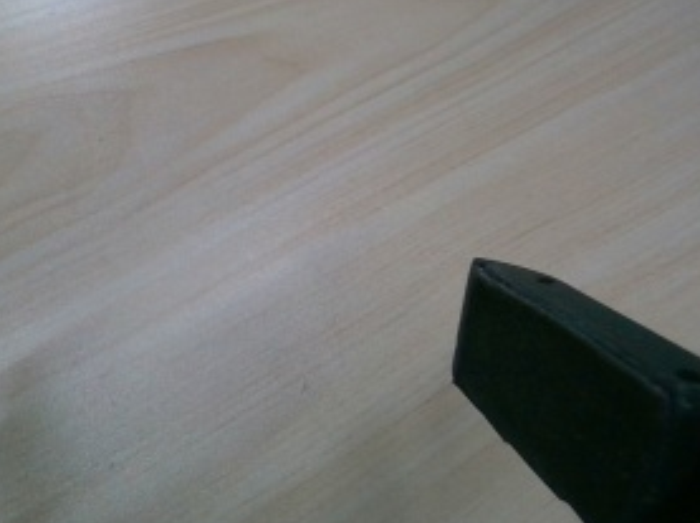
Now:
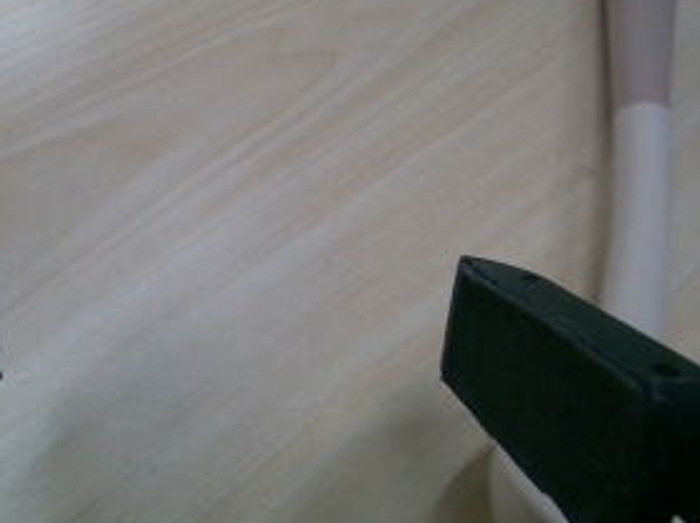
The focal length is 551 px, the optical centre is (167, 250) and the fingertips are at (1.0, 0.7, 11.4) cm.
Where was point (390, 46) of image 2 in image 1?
out of view
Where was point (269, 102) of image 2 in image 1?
[424, 35]
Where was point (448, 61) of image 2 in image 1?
[615, 17]
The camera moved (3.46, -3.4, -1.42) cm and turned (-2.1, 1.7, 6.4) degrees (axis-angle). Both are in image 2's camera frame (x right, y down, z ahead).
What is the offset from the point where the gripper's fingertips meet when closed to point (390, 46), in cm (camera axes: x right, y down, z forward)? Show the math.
Same point in image 1: out of view, so can't triangulate
Depth: about 20.6 cm
Right of the camera = (x - centre x) * depth / focal length = (390 - 167) * 20.6 / 551 = 8.3 cm
Down from the camera = (y - centre y) * depth / focal length = (46 - 250) * 20.6 / 551 = -7.6 cm
Offset = (right, down, depth) - fingertips = (8.3, -7.6, 20.6) - (1.0, 0.7, 11.4) = (7.3, -8.3, 9.2) cm
If I closed now, would that point be between the fingertips? no
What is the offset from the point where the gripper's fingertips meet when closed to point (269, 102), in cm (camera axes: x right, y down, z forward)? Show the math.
Same point in image 1: (424, 35)
Lens distortion: small
With the camera's turn undone = (424, 35) rotated by (2.1, -1.7, -6.4) degrees = (382, -12)
Parallax in y = -12 - 102 = -114 px
Pixels from centre = -12 - 250 = -262 px
Depth = (focal length * move down - pixels from centre * move ahead) / parallax = (551 * (-3.4) - (-262) * (-1.42)) / (-114) = (-1873.4 - 372.04) / (-114) = -2245.44 / (-114) = 19.7 cm
Right of the camera = (x - centre x) * depth / focal length = (269 - 167) * 19.7 / 551 = 3.6 cm
Down from the camera = (y - centre y) * depth / focal length = (102 - 250) * 19.7 / 551 = -5.3 cm
Offset = (right, down, depth) - fingertips = (3.6, -5.3, 19.7) - (1.0, 0.7, 11.4) = (2.6, -6.0, 8.3) cm
If I closed now, would that point be between the fingertips? no
